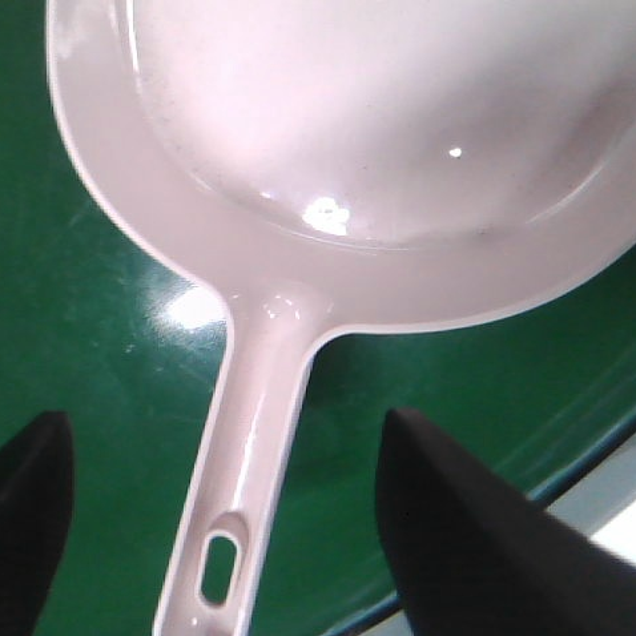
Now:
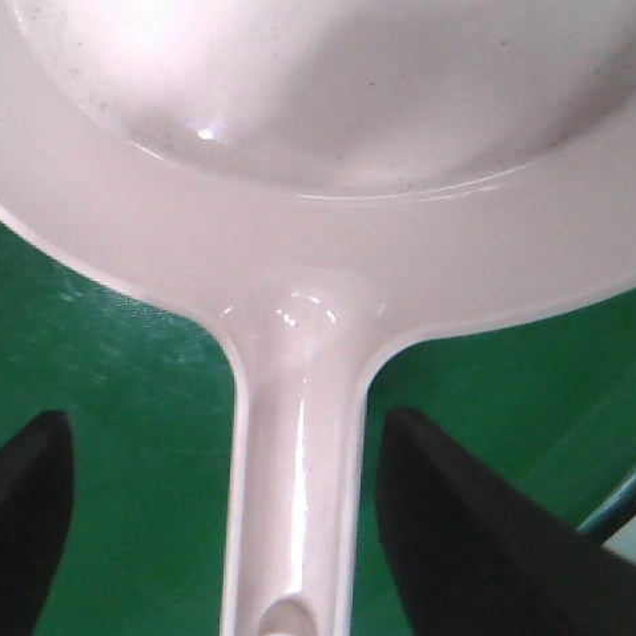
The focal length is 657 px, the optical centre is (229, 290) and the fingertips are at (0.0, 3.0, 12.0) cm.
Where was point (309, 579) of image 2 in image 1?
[250, 499]
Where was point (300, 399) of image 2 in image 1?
[265, 369]
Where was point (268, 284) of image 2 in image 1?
[261, 285]
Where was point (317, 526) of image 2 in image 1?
[261, 462]
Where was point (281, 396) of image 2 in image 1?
[254, 364]
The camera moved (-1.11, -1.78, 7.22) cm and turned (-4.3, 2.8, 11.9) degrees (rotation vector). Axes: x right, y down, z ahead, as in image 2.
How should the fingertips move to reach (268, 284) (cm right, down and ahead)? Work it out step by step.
Same point in image 1: (261, 285)
Lens distortion: small
Without the rotation = (261, 285) rotated by (4.3, -2.8, -11.9) degrees = (222, 233)
Disparity in y = 233 - 284 = -51 px
Pixels from centre = 233 - 290 = -57 px
Depth = (focal length × move down - pixels from centre × move ahead) / disparity = (657 × (-1.78) - (-57) × 7.22) / (-51) = (-1169.46 - (-411.54)) / (-51) = -757.92 / (-51) = 14.9 cm
Right of the camera = (x - centre x) × depth / focal length = (268 - 229) × 14.9 / 657 = 0.9 cm
Down from the camera = (y - centre y) × depth / focal length = (284 - 290) × 14.9 / 657 = -0.1 cm
From the fingertips = (right, down, depth) - fingertips = (0.9, -0.1, 14.9) - (0.0, 3.0, 12.0) = (0.9, -3.1, 2.9) cm
Is that point where the fingertips would close? no
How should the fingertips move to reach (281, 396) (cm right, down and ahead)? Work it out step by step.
Same point in image 1: (254, 364)
Lens distortion: small
Without the rotation = (254, 364) rotated by (4.3, -2.8, -11.9) degrees = (232, 311)
Disparity in y = 311 - 396 = -85 px
Pixels from centre = 311 - 290 = 21 px
Depth = (focal length × move down - pixels from centre × move ahead) / disparity = (657 × (-1.78) - 21 × 7.22) / (-85) = (-1169.46 - 151.62) / (-85) = -1321.08 / (-85) = 15.5 cm
Right of the camera = (x - centre x) × depth / focal length = (281 - 229) × 15.5 / 657 = 1.2 cm
Down from the camera = (y - centre y) × depth / focal length = (396 - 290) × 15.5 / 657 = 2.5 cm
From the fingertips = (right, down, depth) - fingertips = (1.2, 2.5, 15.5) - (0.0, 3.0, 12.0) = (1.2, -0.5, 3.5) cm
Is that point where the fingertips would close? no
